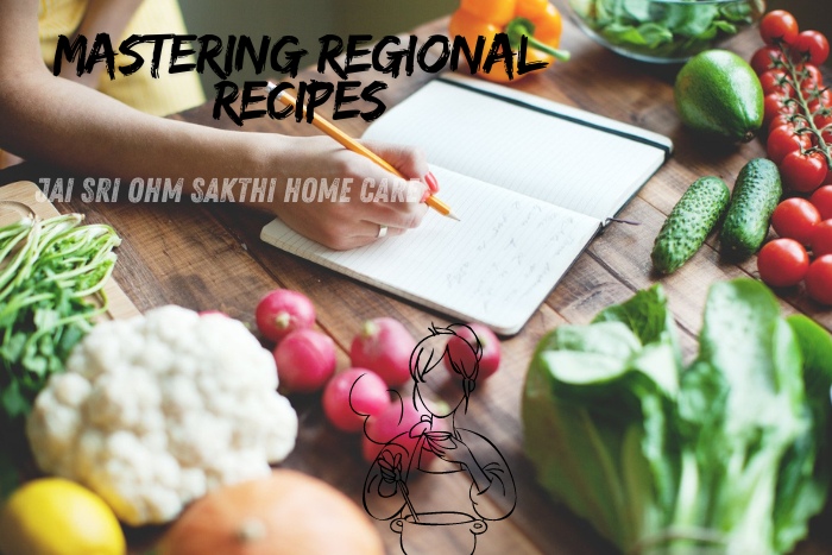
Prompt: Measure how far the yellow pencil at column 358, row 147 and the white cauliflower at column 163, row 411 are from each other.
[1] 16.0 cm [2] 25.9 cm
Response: 2

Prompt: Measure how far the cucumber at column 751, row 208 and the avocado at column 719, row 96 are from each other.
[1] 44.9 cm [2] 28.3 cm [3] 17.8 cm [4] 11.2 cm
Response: 4

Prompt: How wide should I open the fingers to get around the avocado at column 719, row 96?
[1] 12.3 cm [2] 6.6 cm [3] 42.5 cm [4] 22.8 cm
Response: 2

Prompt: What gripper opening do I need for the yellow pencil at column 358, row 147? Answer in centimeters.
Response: 0.6 cm.

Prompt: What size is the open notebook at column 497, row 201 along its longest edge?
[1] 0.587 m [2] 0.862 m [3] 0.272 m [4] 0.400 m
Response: 3

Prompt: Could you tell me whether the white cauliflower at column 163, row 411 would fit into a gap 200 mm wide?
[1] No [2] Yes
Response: 2

